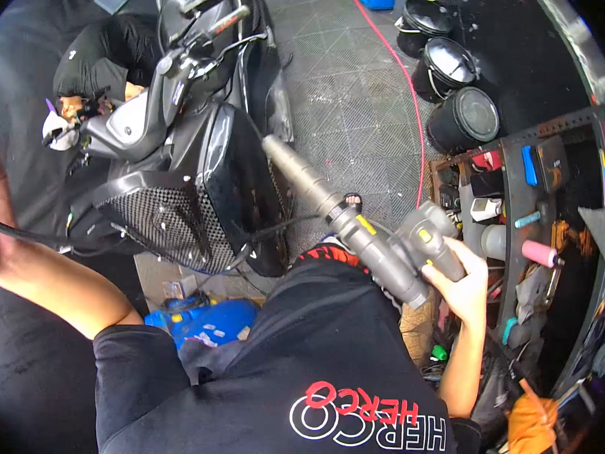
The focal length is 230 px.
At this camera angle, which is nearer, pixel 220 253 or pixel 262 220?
pixel 220 253

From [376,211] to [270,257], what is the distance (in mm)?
692

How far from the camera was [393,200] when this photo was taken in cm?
127.5

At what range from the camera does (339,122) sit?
128.3cm

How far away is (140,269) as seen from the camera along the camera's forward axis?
1.286 metres

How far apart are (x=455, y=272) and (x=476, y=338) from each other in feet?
0.395

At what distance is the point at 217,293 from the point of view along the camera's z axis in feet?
5.235

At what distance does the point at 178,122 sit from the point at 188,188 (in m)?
0.181

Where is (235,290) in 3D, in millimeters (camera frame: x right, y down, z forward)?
(-480, 462, 1580)

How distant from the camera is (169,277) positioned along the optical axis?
1530mm

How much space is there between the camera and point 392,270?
0.322 meters

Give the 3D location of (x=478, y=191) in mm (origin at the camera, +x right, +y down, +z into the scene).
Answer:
(783, -153, 806)

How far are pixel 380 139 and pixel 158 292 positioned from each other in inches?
70.70

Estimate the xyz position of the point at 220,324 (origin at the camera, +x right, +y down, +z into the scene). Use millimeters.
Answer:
(-467, 565, 1197)

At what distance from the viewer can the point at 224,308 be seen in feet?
4.684

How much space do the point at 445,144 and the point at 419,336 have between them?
1.221 m

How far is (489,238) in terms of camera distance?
2.535ft

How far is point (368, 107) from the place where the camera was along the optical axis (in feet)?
4.015

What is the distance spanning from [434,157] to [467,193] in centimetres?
44.5

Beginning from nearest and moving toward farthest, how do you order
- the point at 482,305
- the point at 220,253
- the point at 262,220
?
the point at 482,305, the point at 220,253, the point at 262,220

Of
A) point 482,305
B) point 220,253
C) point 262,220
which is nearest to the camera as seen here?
point 482,305
